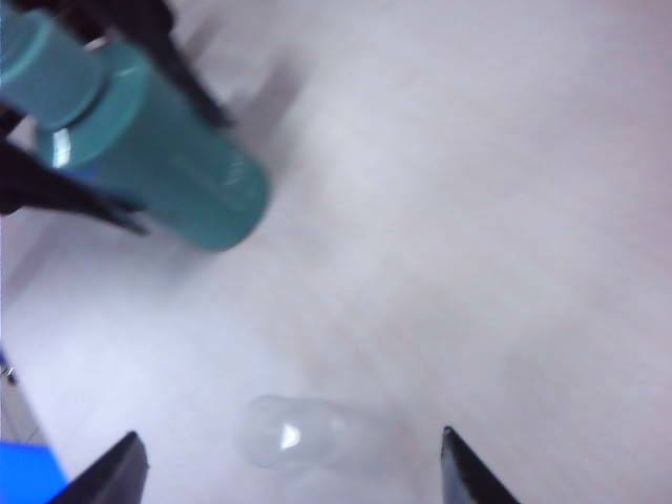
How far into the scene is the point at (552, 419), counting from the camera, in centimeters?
13.3cm
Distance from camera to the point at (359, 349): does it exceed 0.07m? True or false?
True
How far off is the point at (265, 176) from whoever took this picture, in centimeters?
19.9cm
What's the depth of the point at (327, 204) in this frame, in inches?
7.4in
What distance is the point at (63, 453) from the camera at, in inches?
7.8in
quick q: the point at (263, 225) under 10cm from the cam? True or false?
False
